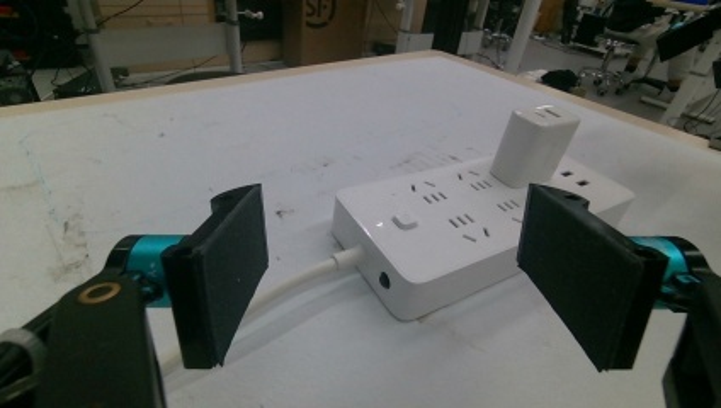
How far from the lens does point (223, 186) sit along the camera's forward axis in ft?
0.90

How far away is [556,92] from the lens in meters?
0.57

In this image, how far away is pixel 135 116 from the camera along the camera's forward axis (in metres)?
0.35

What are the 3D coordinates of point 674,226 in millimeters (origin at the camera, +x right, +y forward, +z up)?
(257, 300, -19)

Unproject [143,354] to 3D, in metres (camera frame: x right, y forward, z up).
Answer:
(-0.029, 0.048, -0.020)

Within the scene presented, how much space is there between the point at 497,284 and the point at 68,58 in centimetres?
279.6

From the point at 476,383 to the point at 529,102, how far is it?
17.74 inches

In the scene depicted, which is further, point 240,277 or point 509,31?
point 509,31

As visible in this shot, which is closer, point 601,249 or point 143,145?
point 601,249

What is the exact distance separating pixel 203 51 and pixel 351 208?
5.942ft

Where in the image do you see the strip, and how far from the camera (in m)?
(476, 226), 0.220 m

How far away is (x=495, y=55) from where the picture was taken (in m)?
2.92

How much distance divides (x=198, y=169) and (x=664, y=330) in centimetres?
32.7

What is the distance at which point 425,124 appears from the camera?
41.0cm

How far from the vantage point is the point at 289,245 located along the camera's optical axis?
0.23m

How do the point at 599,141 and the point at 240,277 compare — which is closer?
the point at 240,277

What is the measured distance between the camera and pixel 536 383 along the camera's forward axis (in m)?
0.17

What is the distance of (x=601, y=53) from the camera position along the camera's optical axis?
329.2 cm
